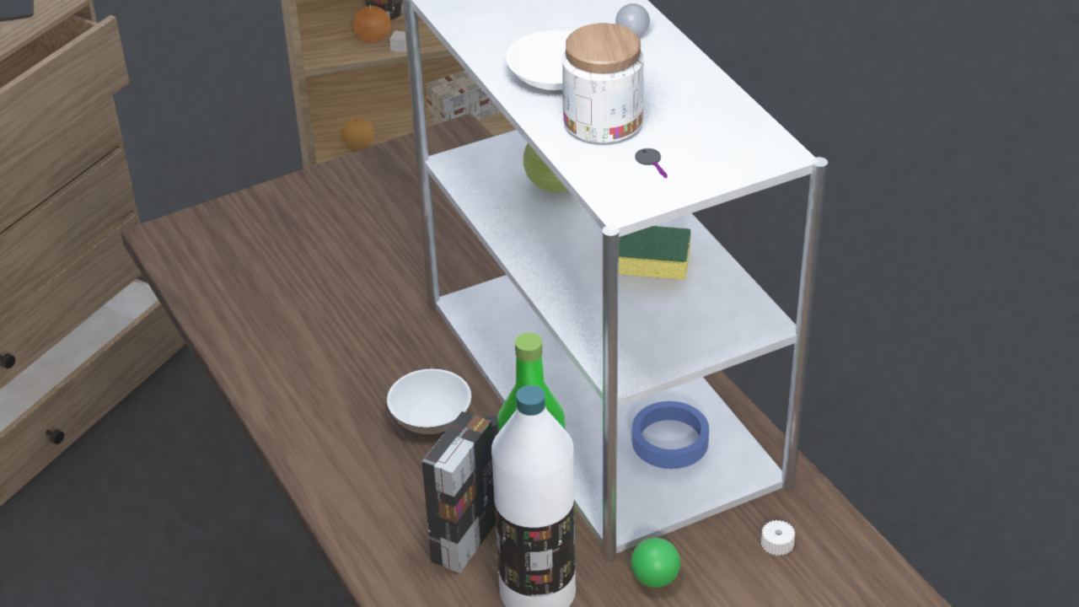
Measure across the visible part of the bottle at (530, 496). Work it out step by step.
True size ≈ 8.5 cm
Edges: (495, 497), (573, 495)
Size in the image = √((573 - 495)² + (497 - 495)²) = 78 px
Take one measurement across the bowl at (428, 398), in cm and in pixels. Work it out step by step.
True size ≈ 9.5 cm
Edges: (401, 424), (455, 374)
Size in the image = √((455 - 401)² + (424 - 374)²) = 74 px
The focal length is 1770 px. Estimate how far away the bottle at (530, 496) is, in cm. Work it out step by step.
Distance from the camera = focal length × true size / size in the image = 1770 × 8.5 / 78 = 192.9 cm
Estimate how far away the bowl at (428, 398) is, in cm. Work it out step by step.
Distance from the camera = focal length × true size / size in the image = 1770 × 9.5 / 74 = 227.2 cm
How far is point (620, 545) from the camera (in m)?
2.08
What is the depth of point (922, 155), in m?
3.76
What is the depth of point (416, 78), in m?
2.19
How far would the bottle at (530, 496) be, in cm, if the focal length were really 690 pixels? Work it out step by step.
Distance from the camera = focal length × true size / size in the image = 690 × 8.5 / 78 = 75.2 cm
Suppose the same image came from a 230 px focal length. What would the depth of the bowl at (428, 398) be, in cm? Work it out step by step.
Distance from the camera = focal length × true size / size in the image = 230 × 9.5 / 74 = 29.5 cm
